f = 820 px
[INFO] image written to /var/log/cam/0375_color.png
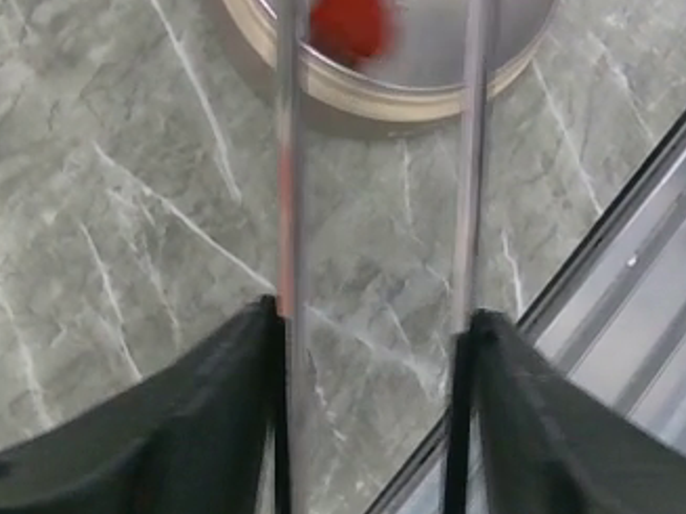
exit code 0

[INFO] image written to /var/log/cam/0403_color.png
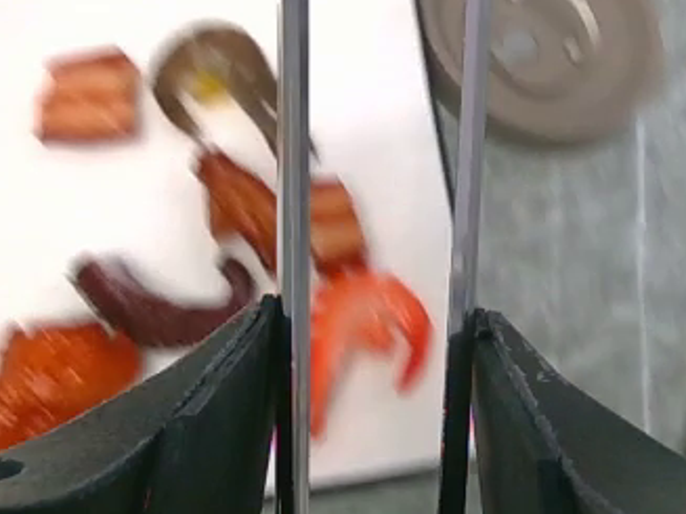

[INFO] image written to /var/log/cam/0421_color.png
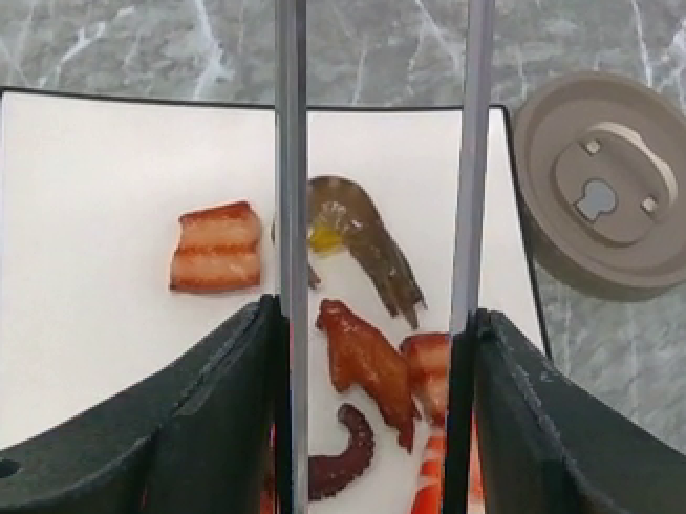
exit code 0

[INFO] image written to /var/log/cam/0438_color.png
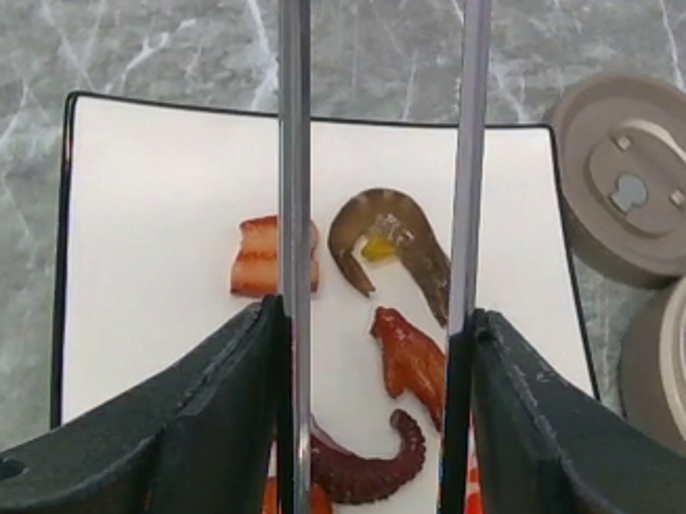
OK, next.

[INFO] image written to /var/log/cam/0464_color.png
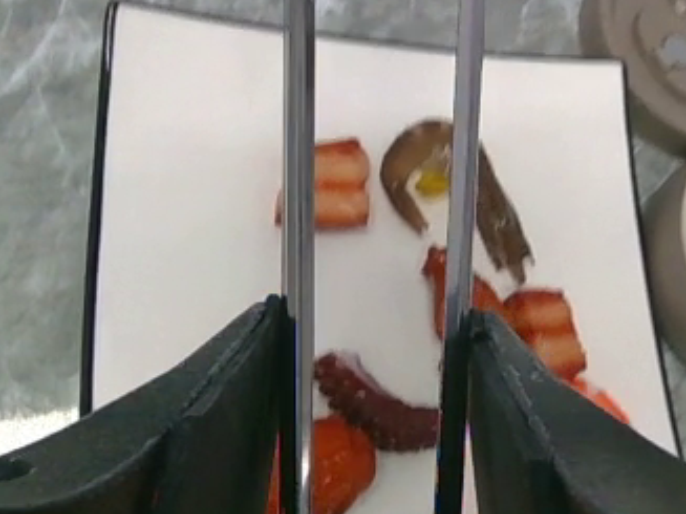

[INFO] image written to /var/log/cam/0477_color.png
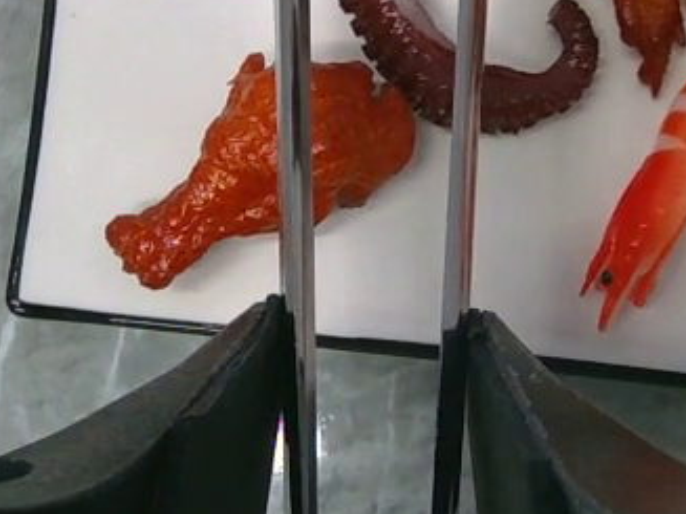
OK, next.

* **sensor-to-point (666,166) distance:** 179 mm
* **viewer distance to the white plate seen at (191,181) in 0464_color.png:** 295 mm
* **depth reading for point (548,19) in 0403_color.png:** 357 mm
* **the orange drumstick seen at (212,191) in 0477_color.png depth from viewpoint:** 182 mm
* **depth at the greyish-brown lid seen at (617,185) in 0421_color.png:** 381 mm
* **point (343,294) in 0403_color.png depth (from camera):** 299 mm
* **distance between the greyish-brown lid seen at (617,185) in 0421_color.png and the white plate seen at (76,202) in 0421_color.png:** 240 mm
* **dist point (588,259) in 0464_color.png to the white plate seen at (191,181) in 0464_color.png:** 158 mm
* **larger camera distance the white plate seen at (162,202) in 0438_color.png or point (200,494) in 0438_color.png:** the white plate seen at (162,202) in 0438_color.png
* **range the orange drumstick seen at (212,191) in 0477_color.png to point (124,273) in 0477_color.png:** 33 mm
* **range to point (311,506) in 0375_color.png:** 276 mm
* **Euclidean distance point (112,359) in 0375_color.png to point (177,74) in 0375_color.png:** 96 mm
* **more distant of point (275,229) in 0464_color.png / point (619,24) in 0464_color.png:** point (619,24) in 0464_color.png
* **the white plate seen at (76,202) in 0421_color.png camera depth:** 313 mm
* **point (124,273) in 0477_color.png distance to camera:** 198 mm
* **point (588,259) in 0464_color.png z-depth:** 326 mm
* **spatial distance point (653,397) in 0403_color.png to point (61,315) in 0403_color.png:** 230 mm
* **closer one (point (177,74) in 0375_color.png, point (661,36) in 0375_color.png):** point (177,74) in 0375_color.png
